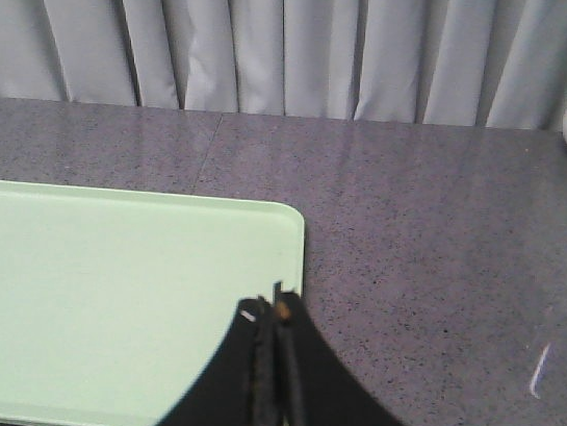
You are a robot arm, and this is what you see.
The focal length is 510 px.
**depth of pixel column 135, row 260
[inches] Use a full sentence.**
The camera sees pixel column 135, row 260 at a depth of 17.7 inches.

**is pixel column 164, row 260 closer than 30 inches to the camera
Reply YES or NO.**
YES

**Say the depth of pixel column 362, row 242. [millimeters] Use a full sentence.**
The distance from the camera to pixel column 362, row 242 is 496 millimeters.

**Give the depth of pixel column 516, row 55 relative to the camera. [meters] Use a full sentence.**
The depth of pixel column 516, row 55 is 0.678 meters.

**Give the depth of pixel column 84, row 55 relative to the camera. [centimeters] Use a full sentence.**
Pixel column 84, row 55 has a depth from the camera of 70.6 centimeters.

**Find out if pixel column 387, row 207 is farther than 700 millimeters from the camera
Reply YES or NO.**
NO

